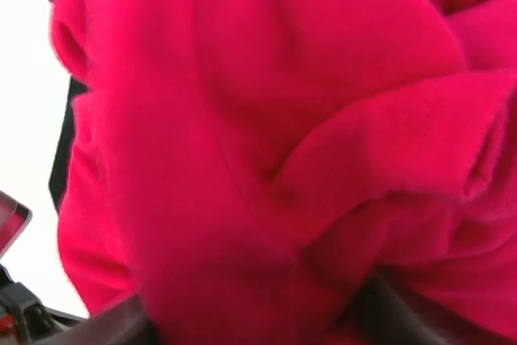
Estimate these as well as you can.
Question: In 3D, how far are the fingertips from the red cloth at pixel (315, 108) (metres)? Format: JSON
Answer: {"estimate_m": 0.059}

